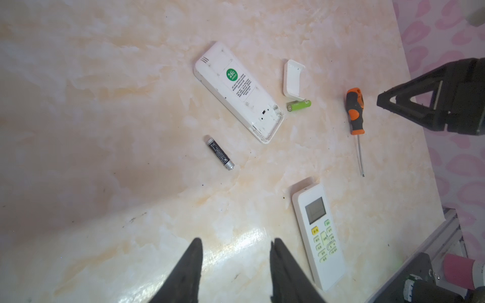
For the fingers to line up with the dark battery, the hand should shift 1.6 cm to the left.
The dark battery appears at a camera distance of 19.9 cm.
